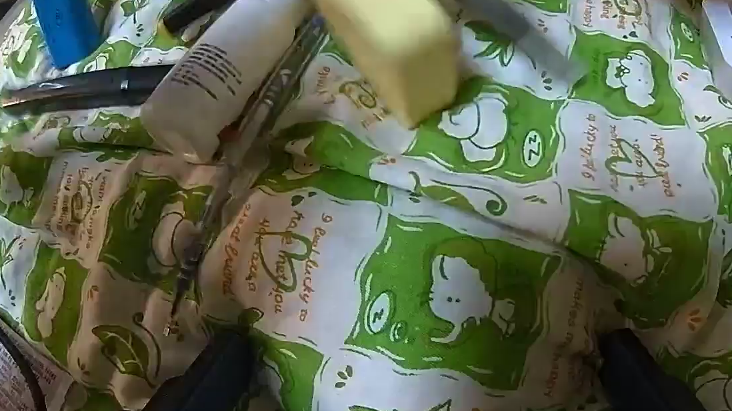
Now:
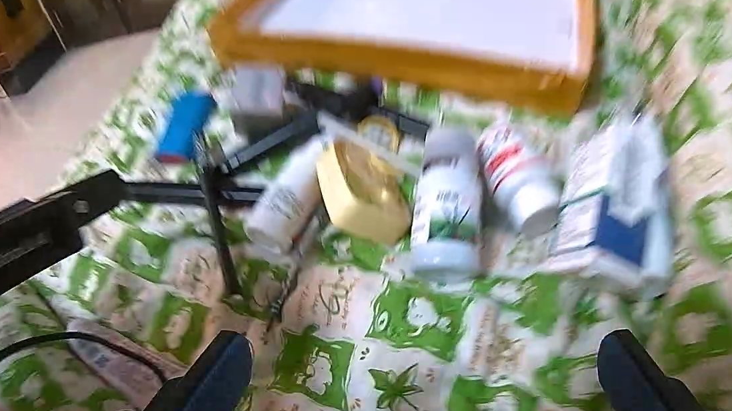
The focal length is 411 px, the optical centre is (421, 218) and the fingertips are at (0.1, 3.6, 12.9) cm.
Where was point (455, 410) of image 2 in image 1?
out of view
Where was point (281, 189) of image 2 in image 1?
[203, 50]
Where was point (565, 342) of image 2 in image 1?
[689, 335]
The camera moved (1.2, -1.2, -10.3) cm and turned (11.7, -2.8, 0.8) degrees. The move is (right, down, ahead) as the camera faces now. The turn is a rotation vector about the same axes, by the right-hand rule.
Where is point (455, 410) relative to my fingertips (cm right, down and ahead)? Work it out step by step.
Same point in image 1: out of view, so can't triangulate
Depth by eye ~ 16.9 cm
Right of the camera ~ 1.5 cm
Down from the camera ~ 8.6 cm
Offset = (right, down, depth) - fingertips = (1.5, 8.6, 16.9) - (0.1, 3.6, 12.9) = (1.4, 5.0, 4.0) cm
Between the fingers? no
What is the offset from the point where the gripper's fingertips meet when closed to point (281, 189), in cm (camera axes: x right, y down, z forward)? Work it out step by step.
Same point in image 1: (203, 50)
Lens distortion: too large to triangulate
Depth by eye ~ 22.6 cm
Right of the camera ~ -8.1 cm
Down from the camera ~ -1.7 cm
Offset = (right, down, depth) - fingertips = (-8.1, -1.7, 22.6) - (0.1, 3.6, 12.9) = (-8.2, -5.3, 9.7) cm
Between the fingers? no
